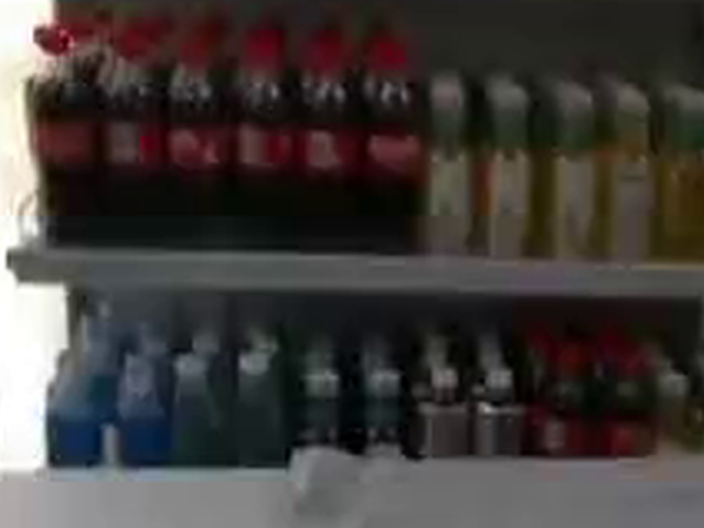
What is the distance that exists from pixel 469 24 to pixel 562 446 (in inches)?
24.58

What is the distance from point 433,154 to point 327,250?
16.4 cm

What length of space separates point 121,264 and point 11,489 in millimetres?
756

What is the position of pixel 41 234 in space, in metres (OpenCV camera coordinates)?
(-0.344, -0.030, 1.312)

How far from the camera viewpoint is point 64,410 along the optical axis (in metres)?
1.32

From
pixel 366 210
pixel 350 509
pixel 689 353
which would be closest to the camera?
pixel 350 509

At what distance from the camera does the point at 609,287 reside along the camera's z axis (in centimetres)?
126.1

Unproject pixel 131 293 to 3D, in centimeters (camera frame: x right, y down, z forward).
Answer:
(-29.1, 4.4, 154.0)

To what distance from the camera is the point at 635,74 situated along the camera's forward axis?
1595mm

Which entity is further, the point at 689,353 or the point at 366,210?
the point at 689,353

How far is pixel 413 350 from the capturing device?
1448 mm

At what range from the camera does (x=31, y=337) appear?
1946mm

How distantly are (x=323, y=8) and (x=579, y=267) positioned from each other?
1.794 feet

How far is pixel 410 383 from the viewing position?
1.35 m

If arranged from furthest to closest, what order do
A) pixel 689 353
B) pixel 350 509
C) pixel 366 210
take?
pixel 689 353
pixel 366 210
pixel 350 509

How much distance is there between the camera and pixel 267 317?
4.909ft

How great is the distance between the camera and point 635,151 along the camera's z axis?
126.9cm

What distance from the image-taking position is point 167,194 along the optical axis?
1.29 meters

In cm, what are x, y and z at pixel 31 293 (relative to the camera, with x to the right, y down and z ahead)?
(-52.3, 5.5, 192.1)

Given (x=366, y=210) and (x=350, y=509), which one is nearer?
(x=350, y=509)

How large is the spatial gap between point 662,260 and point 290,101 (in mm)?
471

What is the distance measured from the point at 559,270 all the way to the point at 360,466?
77.0 centimetres
